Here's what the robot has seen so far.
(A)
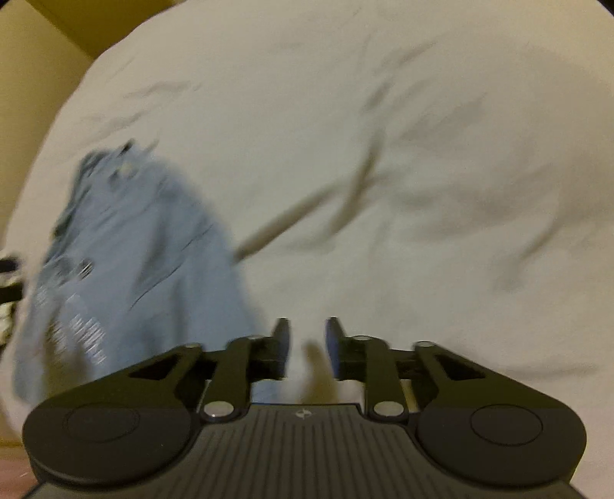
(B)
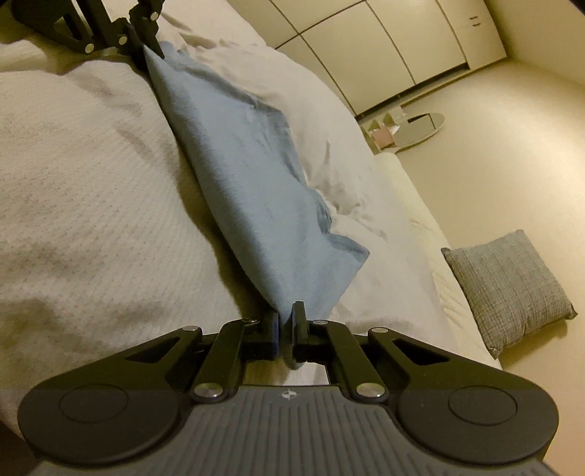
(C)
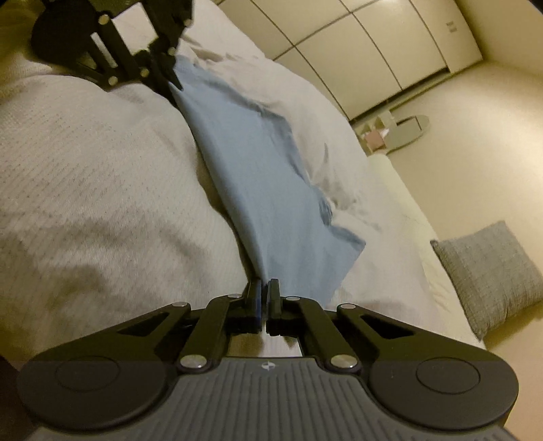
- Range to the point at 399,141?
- Maybe 154.4 centimeters.
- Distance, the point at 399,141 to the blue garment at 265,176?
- Roughly 171.8 centimeters in a straight line.
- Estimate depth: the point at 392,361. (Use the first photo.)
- It's roughly 7.7 centimeters from the lens.
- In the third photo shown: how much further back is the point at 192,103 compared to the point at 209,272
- Estimated 5.1 centimeters.
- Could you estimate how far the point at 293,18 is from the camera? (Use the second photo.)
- Roughly 143.4 centimeters from the viewpoint.
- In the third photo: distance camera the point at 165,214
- The camera is 11.3 centimeters from the point at 165,214.
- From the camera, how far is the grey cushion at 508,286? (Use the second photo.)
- Roughly 60.4 centimeters.
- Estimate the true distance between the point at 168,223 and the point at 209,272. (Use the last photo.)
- roughly 3.2 centimeters
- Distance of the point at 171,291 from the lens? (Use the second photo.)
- 10.5 centimeters or so.
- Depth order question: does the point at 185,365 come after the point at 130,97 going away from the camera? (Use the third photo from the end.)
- no
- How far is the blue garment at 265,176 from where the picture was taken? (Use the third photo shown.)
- Looks like 22.9 centimeters.
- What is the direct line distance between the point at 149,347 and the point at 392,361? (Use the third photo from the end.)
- Looks like 19.7 centimeters.
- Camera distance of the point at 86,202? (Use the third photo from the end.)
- Around 31.6 centimeters.
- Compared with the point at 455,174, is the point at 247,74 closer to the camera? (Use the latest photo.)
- yes
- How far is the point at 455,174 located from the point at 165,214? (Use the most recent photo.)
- approx 143.3 centimeters
